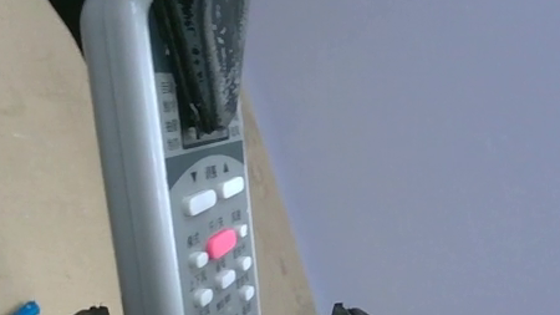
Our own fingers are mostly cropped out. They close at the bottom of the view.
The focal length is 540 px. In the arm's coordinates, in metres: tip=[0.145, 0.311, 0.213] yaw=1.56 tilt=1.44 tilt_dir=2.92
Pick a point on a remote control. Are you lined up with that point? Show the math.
Remote control: pixel (187, 273)
Going straight down, the gripper lands at: (221, 301)
Gap right in the image ~ -0.022 m
Gap up in the image ~ 0.000 m
Image right, in the arm's axes = (cos(yaw), sin(yaw)) = (cos(1.56), sin(1.56)) = (0.011, 1.000)
Image up, in the arm's axes = (-sin(yaw), cos(yaw)) = (-1.000, 0.011)
Move = gap right * image right + gap up * image up = -0.022 * (0.011, 1.000) + 0.000 * (-1.000, 0.011) = (0.000, -0.022) m
New position = tip + move = (0.145, 0.311) + (0.000, -0.022) = (0.145, 0.289) m
Length of the move = sqrt(0.000**2 + (-0.022)**2) = 0.022 m
Lined up (within 0.02 m)? 0.022 >= 0.02, so no
